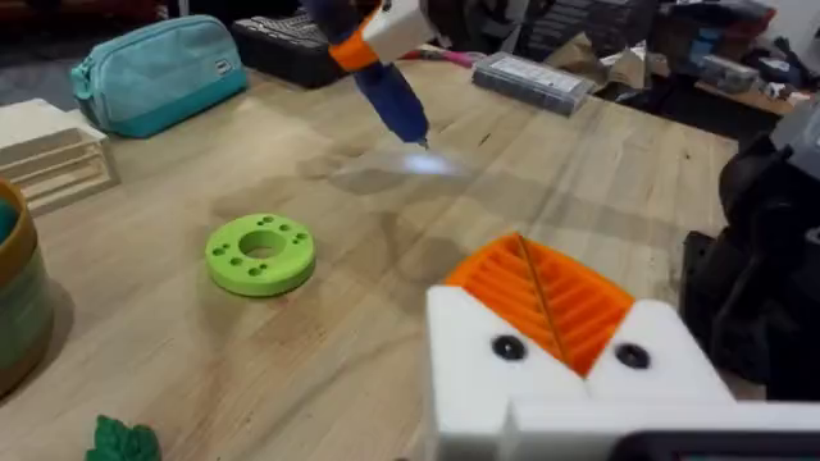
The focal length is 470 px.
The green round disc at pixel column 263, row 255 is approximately 0.09 meters in width.
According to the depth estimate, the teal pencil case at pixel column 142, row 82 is 0.52 meters from the camera.
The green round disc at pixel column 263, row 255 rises 0.02 meters from the tabletop.
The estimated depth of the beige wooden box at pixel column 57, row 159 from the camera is 0.42 meters.
